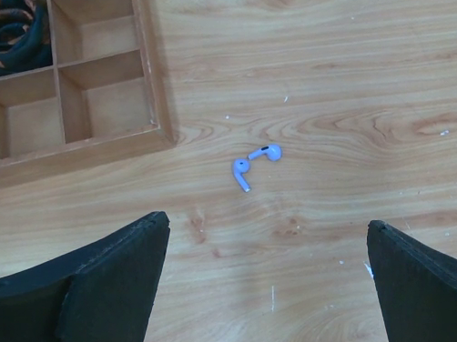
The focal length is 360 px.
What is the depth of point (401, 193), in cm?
34.5
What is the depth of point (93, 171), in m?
0.359
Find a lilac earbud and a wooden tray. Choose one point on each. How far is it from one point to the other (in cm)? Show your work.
Lilac earbud: pixel (241, 165), depth ≈ 34.7 cm
Wooden tray: pixel (90, 109), depth ≈ 37.4 cm
Offset across the image ≈ 17.3 cm
Depth offset = 37.4 - 34.7 = 2.7 cm
Straight-line distance = √(offset across the image² + depth offset²) = √(17.3² + 2.7²) = 17.5 cm
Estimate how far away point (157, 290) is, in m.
0.327
